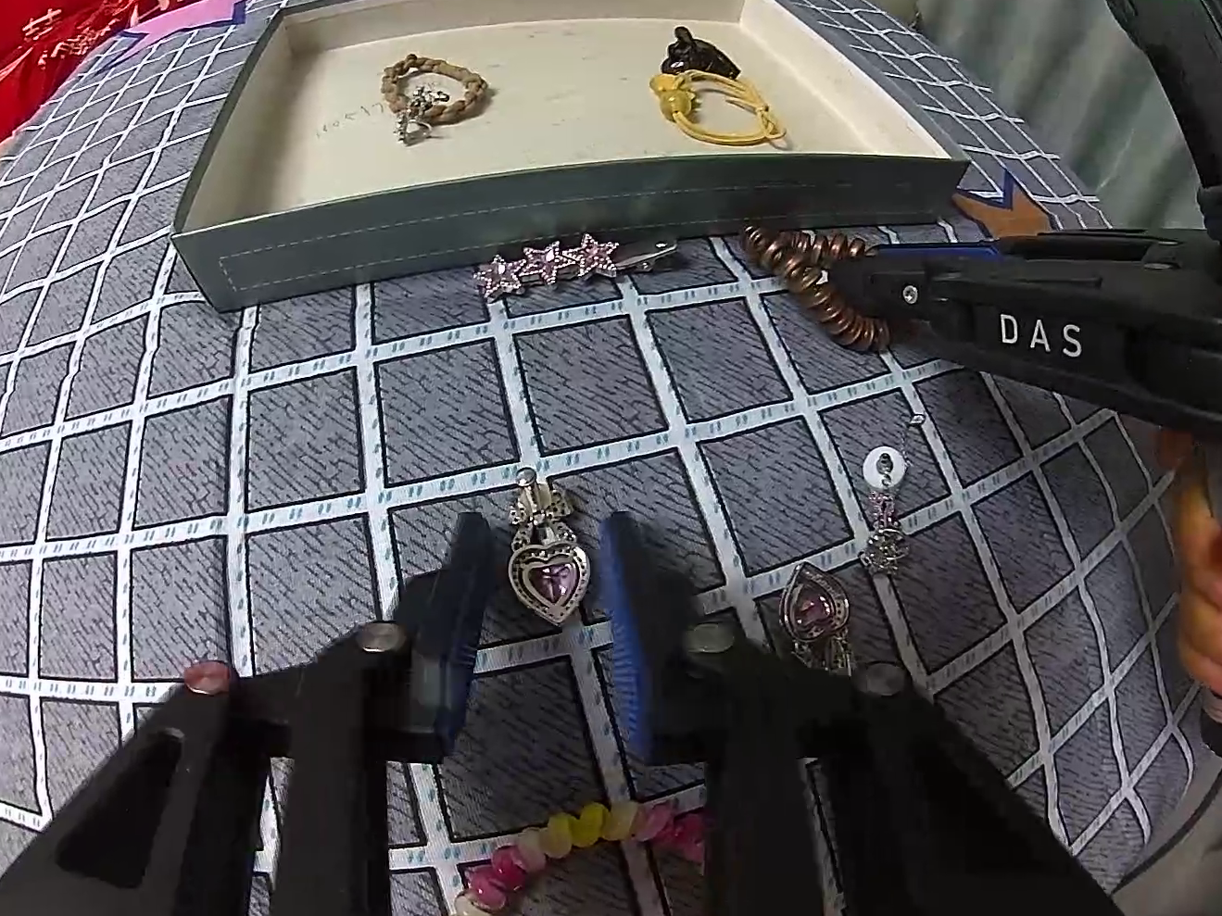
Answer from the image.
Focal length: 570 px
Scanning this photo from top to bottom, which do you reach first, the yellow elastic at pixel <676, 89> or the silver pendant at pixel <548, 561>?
The yellow elastic
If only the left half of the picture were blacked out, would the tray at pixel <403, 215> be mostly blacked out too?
Yes
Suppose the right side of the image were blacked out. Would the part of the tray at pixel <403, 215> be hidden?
No
